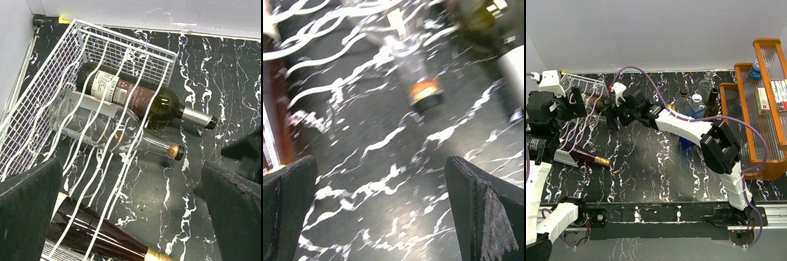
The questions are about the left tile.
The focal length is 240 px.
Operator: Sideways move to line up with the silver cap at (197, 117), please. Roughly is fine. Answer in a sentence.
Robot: It's 128 millimetres right.
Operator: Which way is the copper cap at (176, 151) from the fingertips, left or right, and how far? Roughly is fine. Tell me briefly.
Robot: 79 millimetres right, more or less.
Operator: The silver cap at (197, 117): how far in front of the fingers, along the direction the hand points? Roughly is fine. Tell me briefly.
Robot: Close to 239 millimetres.
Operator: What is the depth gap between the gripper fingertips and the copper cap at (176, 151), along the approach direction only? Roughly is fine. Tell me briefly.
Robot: Around 164 millimetres to go.
